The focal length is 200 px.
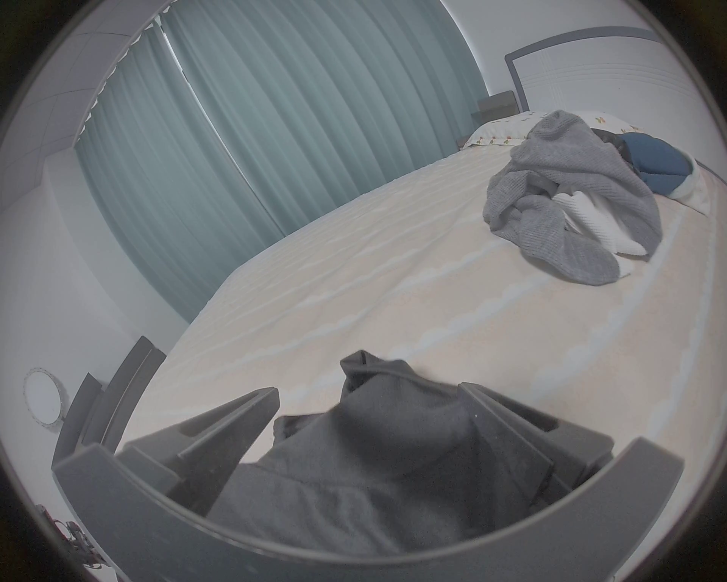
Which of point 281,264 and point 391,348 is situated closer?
point 391,348

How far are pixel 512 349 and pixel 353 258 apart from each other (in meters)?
0.291

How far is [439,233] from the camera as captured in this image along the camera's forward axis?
0.930 feet

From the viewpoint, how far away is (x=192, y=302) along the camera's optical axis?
5.291 ft

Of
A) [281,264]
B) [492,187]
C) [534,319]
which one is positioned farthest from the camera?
[281,264]

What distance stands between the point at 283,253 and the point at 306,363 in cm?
60.3

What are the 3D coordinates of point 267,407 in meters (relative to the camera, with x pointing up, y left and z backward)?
(-0.054, 0.044, -0.077)

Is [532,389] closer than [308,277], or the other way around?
[532,389]

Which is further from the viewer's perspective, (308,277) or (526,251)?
(308,277)

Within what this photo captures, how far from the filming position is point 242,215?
1.189 m

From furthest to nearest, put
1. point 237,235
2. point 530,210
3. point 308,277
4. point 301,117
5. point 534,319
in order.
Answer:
point 237,235, point 301,117, point 308,277, point 530,210, point 534,319

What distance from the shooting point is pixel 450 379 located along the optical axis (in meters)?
0.126

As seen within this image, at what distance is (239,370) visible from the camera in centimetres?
25.3

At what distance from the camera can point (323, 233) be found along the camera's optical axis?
2.106 ft

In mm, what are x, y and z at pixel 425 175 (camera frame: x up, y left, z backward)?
(440, -238, -661)

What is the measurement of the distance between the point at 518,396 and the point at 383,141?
1.338 meters

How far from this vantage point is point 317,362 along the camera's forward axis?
0.652ft

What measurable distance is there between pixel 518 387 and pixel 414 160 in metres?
1.346

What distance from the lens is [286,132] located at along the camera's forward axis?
932mm

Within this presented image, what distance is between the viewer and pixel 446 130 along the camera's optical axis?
38.92 inches

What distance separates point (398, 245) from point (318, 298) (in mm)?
155

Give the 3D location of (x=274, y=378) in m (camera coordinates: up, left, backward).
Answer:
(-0.103, 0.104, -0.207)

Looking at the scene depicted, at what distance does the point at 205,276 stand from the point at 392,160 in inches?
69.61
